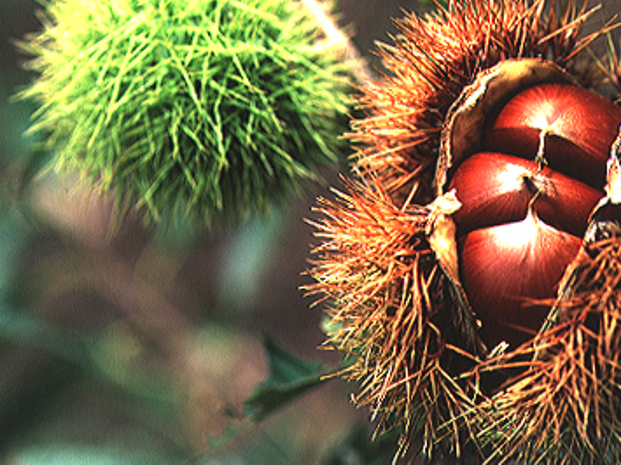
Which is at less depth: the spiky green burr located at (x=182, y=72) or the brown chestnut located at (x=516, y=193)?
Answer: The brown chestnut is nearer the lens.
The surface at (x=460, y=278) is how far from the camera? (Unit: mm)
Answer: About 171 millimetres.
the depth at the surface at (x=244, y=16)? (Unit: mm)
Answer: Roughly 207 millimetres from the viewpoint.
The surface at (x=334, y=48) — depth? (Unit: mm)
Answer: 218 millimetres from the camera.
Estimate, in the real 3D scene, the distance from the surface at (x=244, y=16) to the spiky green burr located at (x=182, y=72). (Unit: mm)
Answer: About 19 millimetres, straight-line.
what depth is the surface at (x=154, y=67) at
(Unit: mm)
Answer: 197 millimetres.
